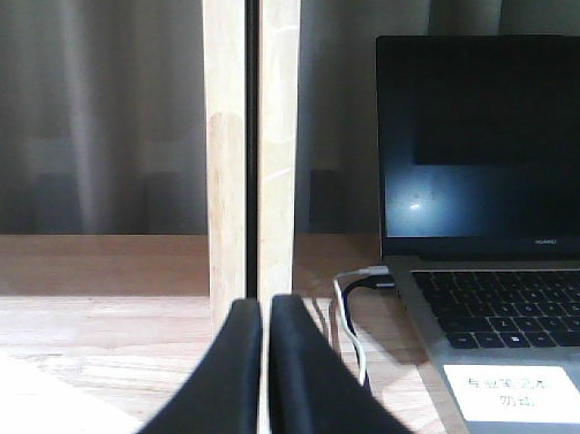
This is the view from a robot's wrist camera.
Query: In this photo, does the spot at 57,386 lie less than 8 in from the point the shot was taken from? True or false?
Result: false
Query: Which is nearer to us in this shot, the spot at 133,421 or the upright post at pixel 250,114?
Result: The upright post at pixel 250,114, it seems.
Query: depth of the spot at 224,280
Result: 11 in from the camera.
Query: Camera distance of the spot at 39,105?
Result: About 24 in.
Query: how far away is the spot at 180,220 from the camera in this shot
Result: 26 in, roughly.
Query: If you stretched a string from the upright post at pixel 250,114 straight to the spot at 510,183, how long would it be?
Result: Around 14 in, point to point.
